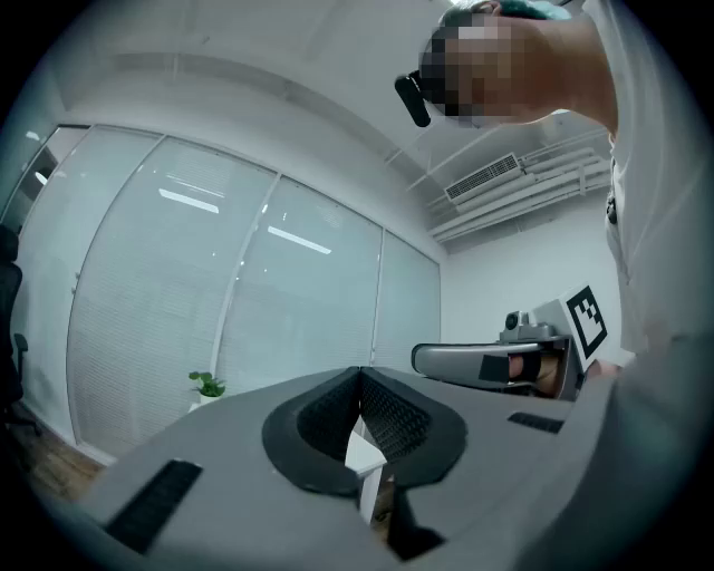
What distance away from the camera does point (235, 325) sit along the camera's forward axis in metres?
0.846

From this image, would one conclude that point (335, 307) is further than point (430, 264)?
No

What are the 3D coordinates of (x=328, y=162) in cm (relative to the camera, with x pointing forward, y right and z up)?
(145.9, -29.8, 122.8)

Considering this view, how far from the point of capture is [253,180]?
1024 mm

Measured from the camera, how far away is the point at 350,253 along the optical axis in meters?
1.409

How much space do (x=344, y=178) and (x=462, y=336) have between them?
2.197m

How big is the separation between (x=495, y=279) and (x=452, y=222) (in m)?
0.906

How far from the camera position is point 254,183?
1028 mm

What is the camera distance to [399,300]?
1634 mm

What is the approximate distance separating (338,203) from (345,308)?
0.939m

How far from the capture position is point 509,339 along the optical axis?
14.2 centimetres

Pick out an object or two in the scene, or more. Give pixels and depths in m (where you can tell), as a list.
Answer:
- frosted glass walls [222,291]
- ceiling vent [482,180]: 1.409 m

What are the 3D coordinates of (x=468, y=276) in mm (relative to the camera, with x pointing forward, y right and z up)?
(2017, 1465, 112)

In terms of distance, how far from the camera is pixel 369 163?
1.824 m

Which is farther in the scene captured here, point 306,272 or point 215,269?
point 306,272

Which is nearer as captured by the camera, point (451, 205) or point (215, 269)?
point (215, 269)

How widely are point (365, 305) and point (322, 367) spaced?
0.591 m

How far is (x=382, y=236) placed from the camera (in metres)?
1.673
